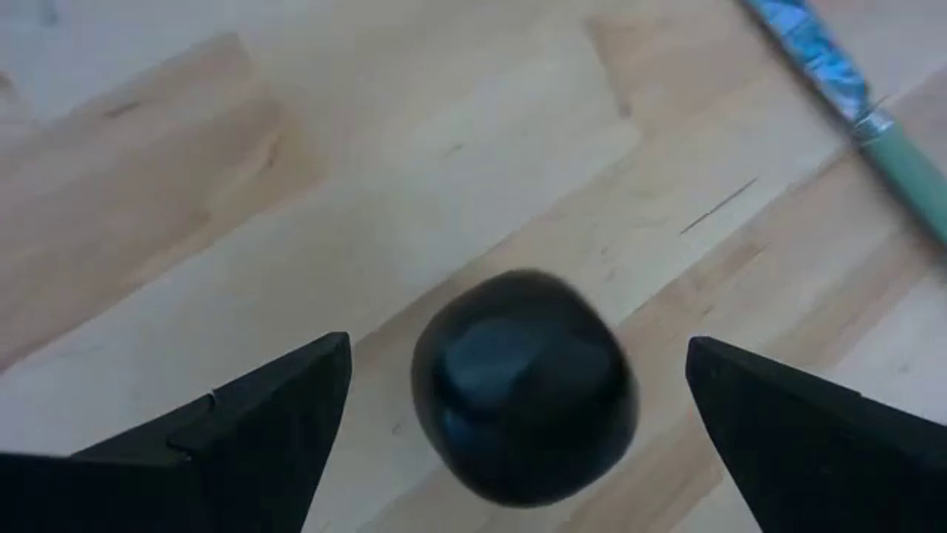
> Measured side to side, is the black fruit near (x=524, y=387) larger than 67 mm?
Nope
> How much distance separates the camera from the black fruit near (x=524, y=387)? (Unit: millimeters)
103
